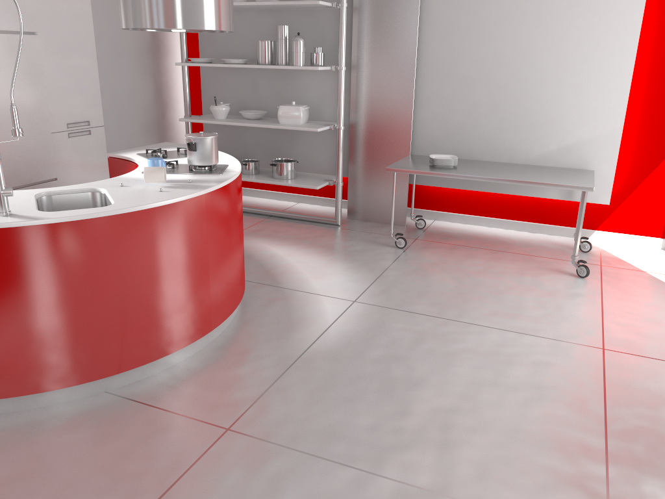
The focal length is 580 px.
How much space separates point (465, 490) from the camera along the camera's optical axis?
216 cm

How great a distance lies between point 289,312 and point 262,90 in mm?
2921

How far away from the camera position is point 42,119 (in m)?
4.75

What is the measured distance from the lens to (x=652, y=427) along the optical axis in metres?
2.55

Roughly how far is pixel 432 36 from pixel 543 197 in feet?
5.50

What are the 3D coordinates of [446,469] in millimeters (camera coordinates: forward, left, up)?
(2268, -449, -866)

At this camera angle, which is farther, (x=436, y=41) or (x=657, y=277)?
(x=436, y=41)

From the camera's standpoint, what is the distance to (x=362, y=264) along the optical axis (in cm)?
447

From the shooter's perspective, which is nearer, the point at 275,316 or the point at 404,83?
the point at 275,316

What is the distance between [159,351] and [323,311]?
1.13 meters

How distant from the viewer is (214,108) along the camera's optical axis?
5452 millimetres

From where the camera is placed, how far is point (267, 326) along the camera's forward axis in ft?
11.2

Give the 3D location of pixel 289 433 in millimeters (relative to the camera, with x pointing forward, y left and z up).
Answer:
(2461, 182, -787)

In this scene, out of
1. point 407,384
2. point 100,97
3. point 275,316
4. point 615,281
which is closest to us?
point 407,384

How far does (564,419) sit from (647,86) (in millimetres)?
3305

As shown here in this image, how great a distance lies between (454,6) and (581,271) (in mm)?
2404

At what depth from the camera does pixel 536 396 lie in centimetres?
277

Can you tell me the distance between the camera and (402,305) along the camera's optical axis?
3739mm

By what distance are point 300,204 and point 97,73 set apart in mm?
2307

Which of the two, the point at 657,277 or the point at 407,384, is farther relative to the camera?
the point at 657,277

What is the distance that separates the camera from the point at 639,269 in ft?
14.6

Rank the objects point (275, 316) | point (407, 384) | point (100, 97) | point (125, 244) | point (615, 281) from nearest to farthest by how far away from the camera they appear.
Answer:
point (125, 244)
point (407, 384)
point (275, 316)
point (615, 281)
point (100, 97)

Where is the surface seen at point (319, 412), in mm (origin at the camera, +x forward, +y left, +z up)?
(2607, 60, -739)
